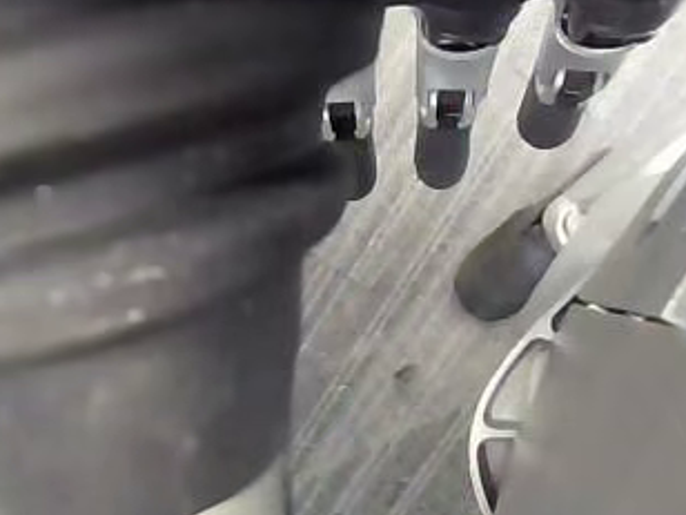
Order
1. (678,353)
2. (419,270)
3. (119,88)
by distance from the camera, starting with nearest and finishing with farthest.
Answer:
(119,88) → (678,353) → (419,270)

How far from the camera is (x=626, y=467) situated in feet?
0.371

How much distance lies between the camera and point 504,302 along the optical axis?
54.5 centimetres

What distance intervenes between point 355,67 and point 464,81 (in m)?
0.160

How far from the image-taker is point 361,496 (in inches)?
23.32

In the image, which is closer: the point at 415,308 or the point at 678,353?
the point at 678,353

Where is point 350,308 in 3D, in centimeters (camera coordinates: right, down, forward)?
(0.7, 4.4, 58.3)

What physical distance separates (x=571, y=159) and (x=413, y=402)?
238mm

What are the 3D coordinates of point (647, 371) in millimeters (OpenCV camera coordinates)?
(52, 20, 120)

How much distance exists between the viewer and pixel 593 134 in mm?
549

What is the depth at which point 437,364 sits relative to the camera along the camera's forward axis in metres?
0.576

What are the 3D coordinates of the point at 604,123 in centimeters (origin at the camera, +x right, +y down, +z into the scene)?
(20.6, -10.6, 54.8)

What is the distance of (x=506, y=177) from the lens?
1.837ft

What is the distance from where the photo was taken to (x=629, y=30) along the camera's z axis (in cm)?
16.5

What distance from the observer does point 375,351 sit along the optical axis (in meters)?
0.582

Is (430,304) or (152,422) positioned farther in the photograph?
(430,304)

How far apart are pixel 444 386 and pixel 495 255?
12.2 centimetres

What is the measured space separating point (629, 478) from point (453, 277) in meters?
0.461

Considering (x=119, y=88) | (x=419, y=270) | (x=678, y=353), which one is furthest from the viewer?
(x=419, y=270)

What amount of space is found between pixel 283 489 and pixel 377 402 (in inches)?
20.77

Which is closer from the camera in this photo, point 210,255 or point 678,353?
point 210,255

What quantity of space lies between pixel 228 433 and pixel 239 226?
0.019m

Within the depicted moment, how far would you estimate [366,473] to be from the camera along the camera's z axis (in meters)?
0.591
